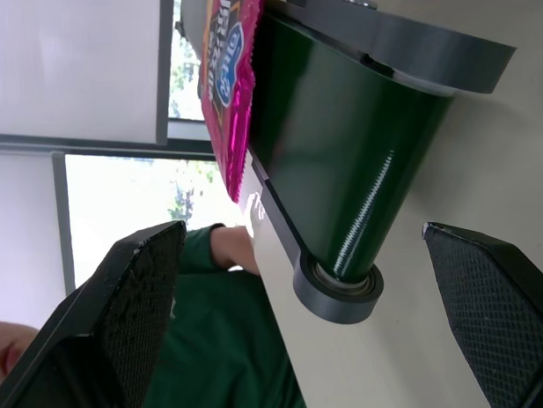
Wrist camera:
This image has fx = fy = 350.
Can you measure the spot at pixel (x=269, y=393) to the spot at pixel (x=181, y=236)? Answer in centimeters. No need to be exact.
60
camera to the spot at pixel (x=22, y=77) distance pls
Answer in centimeters. No need to be exact.
82
Let me check the distance from the spot at pixel (x=114, y=277) to the spot at pixel (x=323, y=294). Answer in centimeters. No need to be exact.
8
In terms of distance from the camera, does the spot at pixel (x=269, y=393) exceed the spot at pixel (x=441, y=263)?
Yes
Estimate how far from the lens the spot at pixel (x=114, y=277) is. Answer in centimeters. No need to be exact.
6
Next, the distance between the spot at pixel (x=441, y=263) and the spot at pixel (x=22, y=77). Answer in centimeters. No need to be exact.
102
What's the depth to the spot at pixel (x=181, y=236)? Answer in centimeters. No need to be exact.
10
